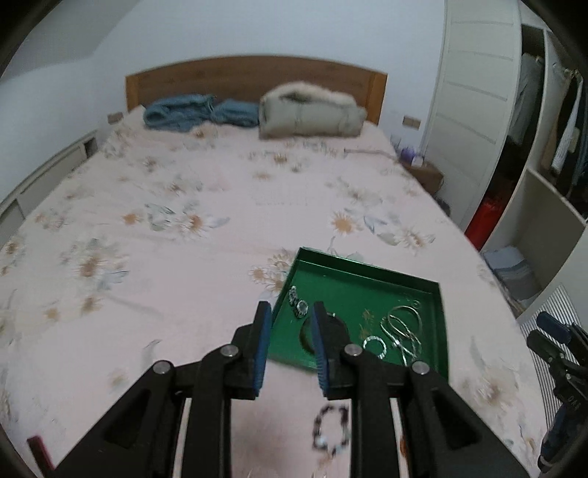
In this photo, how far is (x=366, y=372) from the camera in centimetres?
6.5

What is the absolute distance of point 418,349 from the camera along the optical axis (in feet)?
1.025

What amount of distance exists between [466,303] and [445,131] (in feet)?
4.915

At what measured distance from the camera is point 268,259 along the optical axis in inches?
17.40

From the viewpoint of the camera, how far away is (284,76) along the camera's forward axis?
114.9 centimetres

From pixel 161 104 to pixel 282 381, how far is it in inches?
54.30

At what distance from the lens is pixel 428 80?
1.130 metres

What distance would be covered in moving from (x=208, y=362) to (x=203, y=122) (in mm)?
1284

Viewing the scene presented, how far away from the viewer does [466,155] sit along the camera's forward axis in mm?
1056

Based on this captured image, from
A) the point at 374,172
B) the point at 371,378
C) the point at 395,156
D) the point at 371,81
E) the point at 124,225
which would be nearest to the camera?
the point at 371,378

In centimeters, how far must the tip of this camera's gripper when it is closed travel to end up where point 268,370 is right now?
20.7

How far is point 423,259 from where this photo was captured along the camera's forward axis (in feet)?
1.583

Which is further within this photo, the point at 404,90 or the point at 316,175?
the point at 404,90

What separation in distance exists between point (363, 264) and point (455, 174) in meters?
1.379

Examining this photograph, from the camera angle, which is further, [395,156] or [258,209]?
[395,156]

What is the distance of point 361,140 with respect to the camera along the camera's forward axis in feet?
3.423

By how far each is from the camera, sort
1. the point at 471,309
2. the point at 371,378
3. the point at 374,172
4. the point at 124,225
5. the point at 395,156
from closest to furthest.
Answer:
the point at 371,378 < the point at 471,309 < the point at 124,225 < the point at 374,172 < the point at 395,156

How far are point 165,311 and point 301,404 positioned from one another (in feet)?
0.842

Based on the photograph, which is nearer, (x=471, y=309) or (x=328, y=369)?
(x=328, y=369)

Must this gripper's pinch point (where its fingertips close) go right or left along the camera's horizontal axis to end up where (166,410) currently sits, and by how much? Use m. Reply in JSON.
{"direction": "left", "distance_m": 0.038}

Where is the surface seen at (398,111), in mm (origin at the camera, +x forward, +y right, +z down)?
(1343, 815, -1035)

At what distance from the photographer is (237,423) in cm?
21.8

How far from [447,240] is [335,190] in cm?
38.4

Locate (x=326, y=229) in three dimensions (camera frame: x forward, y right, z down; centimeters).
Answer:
(52.6, 8.2, -4.2)

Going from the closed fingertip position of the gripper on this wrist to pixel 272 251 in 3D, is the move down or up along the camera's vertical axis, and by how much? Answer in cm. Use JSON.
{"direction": "up", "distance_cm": 2.7}

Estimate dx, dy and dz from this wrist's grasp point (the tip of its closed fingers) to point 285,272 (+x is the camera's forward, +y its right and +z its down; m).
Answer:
(0.290, -0.011, 0.011)

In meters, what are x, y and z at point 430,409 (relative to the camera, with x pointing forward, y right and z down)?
(0.045, 0.042, 0.048)
